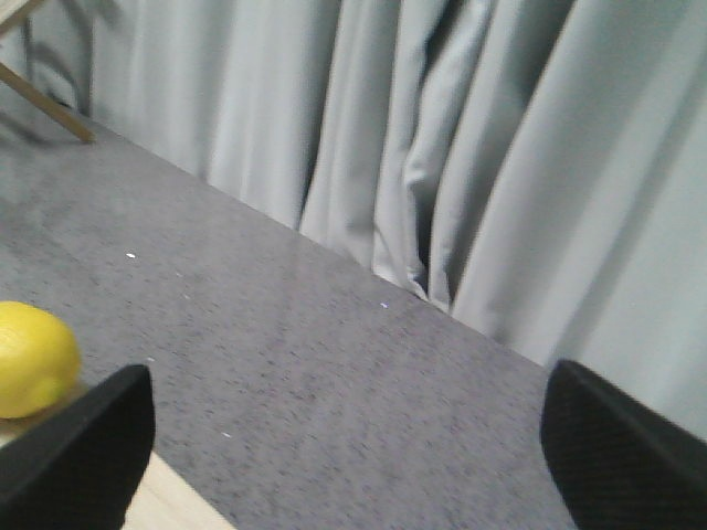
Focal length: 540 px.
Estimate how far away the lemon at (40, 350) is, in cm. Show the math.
True size ≈ 5.9 cm
Opposite edges: (40, 309), (40, 410)
Size in the image = 410 - 309 = 101 px
Distance from the camera = focal length · true size / size in the image = 540 · 5.9 / 101 = 31.5 cm
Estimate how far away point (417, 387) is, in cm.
45.9
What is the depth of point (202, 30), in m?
0.707
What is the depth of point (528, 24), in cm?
44.2
